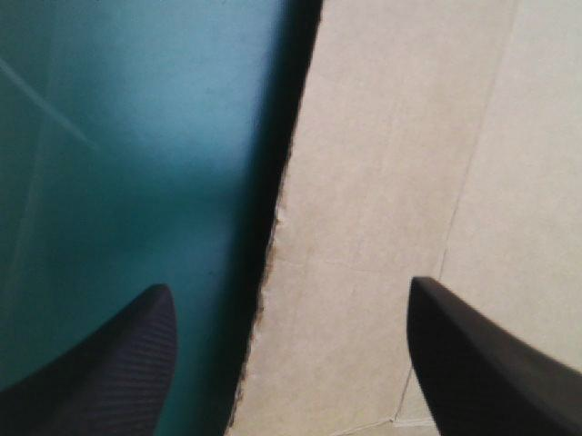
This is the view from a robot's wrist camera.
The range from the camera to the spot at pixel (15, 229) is 5.7 in.
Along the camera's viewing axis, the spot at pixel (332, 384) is 8.2 in out.
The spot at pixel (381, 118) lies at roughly 7.4 in from the camera.
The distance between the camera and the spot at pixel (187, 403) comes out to 7.2 in.
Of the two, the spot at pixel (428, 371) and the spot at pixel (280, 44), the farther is the spot at pixel (280, 44).
